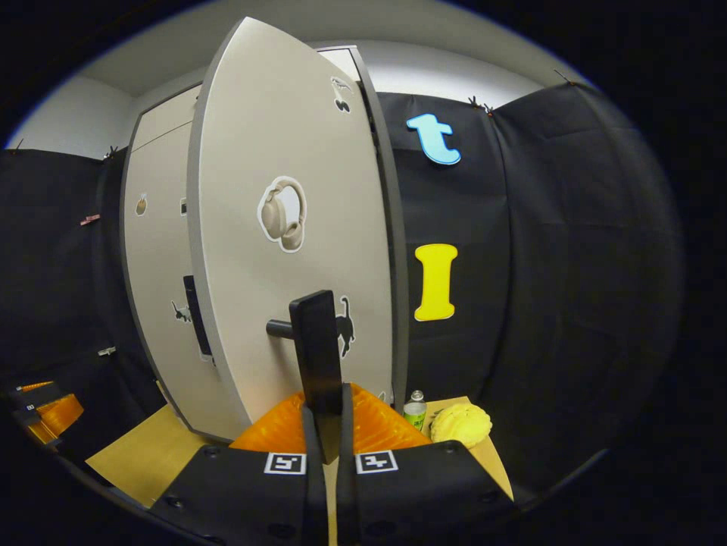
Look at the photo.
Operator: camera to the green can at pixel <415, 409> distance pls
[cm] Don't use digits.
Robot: fifty centimetres
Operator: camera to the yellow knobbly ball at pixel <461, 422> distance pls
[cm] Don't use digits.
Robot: forty-seven centimetres
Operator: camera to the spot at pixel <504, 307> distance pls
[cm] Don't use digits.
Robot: eighty-eight centimetres
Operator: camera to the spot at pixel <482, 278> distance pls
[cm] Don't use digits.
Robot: eighty-five centimetres
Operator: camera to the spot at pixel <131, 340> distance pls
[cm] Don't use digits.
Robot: sixty centimetres
